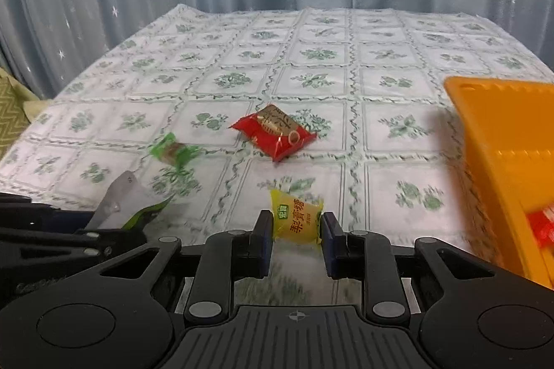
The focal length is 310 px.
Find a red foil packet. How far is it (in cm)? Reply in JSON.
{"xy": [272, 131], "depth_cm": 26.5}
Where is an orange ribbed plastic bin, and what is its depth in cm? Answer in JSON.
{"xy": [538, 142], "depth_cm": 24.1}
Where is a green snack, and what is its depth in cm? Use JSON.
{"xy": [177, 154], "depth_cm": 27.0}
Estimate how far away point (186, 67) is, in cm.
44.5
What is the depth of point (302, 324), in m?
0.053
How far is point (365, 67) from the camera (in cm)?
39.4
